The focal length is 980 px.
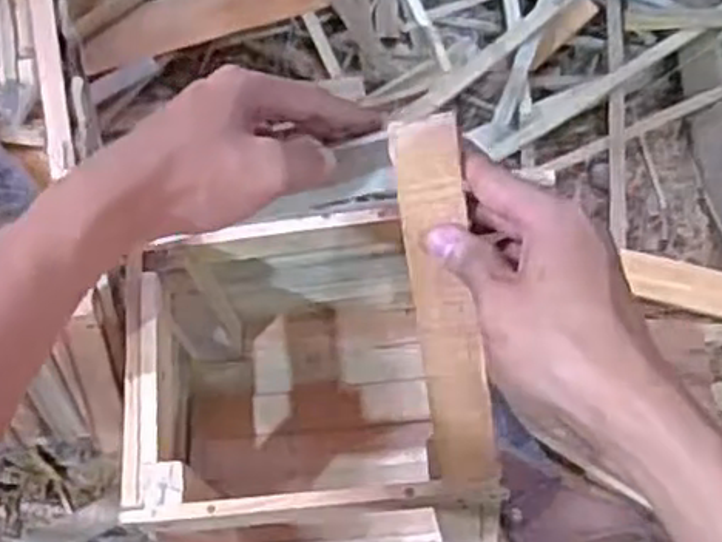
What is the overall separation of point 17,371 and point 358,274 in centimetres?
35.0

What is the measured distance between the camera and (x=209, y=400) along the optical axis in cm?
67.2

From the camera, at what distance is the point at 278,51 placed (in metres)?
0.953

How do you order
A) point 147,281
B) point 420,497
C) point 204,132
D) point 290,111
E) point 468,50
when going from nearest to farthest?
point 204,132
point 290,111
point 420,497
point 147,281
point 468,50

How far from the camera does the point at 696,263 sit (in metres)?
0.867

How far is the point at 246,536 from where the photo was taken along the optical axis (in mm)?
625

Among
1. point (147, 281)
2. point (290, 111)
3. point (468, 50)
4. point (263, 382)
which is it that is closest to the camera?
point (290, 111)

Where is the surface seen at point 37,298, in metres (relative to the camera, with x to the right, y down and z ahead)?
(-0.108, 0.009, 0.322)

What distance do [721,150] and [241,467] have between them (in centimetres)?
54.5

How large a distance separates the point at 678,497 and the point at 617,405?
0.038 metres

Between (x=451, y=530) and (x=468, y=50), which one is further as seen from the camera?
(x=468, y=50)

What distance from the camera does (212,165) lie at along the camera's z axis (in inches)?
15.04

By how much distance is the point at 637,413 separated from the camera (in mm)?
352

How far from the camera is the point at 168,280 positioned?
0.591 metres

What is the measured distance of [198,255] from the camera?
589 millimetres

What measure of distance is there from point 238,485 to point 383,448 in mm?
102

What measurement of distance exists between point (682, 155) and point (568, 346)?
605mm

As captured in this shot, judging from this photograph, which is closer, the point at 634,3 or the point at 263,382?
the point at 263,382

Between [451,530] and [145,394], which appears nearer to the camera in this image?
[145,394]

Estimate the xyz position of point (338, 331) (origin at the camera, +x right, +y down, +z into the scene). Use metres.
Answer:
(-0.016, 0.043, 0.697)

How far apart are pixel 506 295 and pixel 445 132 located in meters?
0.081

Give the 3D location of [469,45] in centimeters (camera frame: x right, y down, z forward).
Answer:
(10.2, -21.2, 92.6)

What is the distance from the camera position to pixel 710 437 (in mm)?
340
